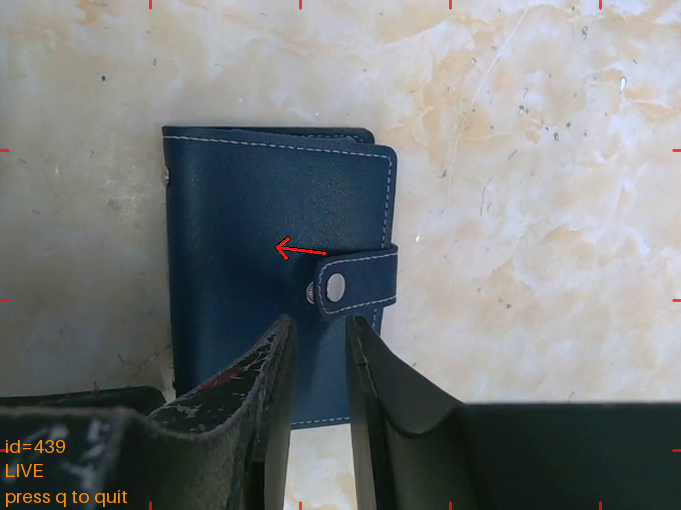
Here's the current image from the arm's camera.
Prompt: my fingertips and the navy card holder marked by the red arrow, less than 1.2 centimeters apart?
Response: No.

